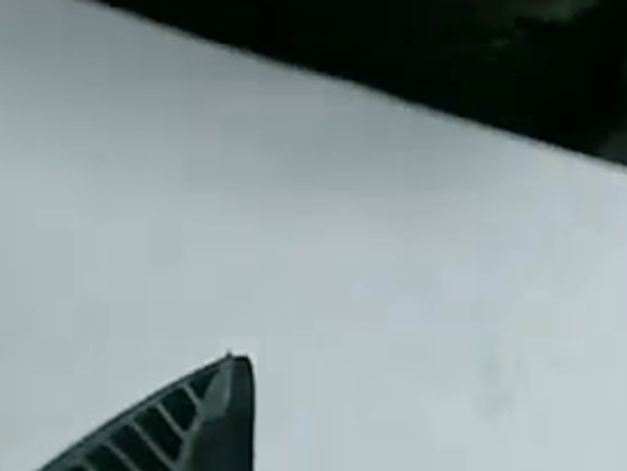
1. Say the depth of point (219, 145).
The depth is 46.0 cm.
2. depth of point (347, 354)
Estimated at 41.3 cm.
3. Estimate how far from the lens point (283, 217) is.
Maybe 44.4 cm.
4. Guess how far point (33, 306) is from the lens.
That's 40.8 cm.
